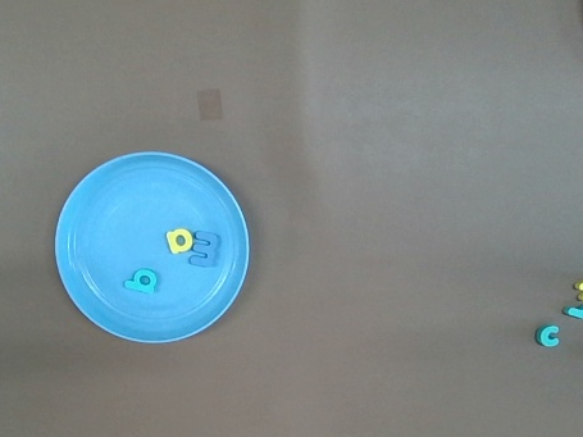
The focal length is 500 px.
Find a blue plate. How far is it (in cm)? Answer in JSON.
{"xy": [153, 232], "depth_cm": 52.8}
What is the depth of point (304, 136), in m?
0.52
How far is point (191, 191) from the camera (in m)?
0.52
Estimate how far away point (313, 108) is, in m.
0.52
